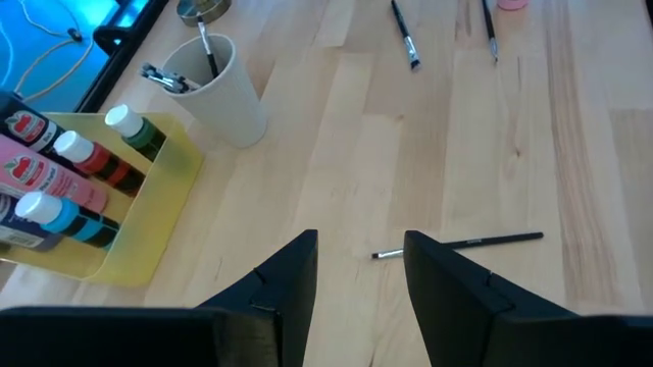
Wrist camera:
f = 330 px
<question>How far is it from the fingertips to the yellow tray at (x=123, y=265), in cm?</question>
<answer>28.9 centimeters.</answer>
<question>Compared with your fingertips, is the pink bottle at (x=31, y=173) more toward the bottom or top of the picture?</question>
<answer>Top.</answer>
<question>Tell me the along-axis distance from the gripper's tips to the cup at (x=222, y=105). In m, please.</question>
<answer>0.238 meters.</answer>
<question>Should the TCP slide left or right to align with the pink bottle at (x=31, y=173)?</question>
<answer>Left.</answer>
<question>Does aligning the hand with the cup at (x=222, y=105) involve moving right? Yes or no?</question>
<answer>No.</answer>
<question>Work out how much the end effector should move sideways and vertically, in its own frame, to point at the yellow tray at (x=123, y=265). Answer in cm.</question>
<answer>Left by 20.4 centimeters, down by 11.9 centimeters.</answer>
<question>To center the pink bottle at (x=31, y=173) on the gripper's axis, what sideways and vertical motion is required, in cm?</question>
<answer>Left by 31.5 centimeters, down by 4.6 centimeters.</answer>
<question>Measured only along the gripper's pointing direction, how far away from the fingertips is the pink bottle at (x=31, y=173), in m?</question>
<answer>0.220 meters.</answer>
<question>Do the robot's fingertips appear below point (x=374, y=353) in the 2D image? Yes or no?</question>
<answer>No.</answer>
